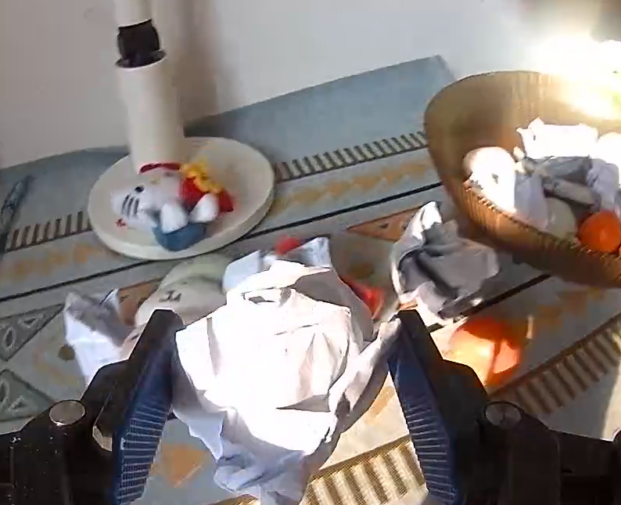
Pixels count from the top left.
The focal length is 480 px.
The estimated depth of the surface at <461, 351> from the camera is 24.7 cm.
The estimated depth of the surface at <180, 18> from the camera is 39.5 cm.
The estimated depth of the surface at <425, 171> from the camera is 42.7 cm.
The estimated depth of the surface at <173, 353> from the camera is 10.4 cm.
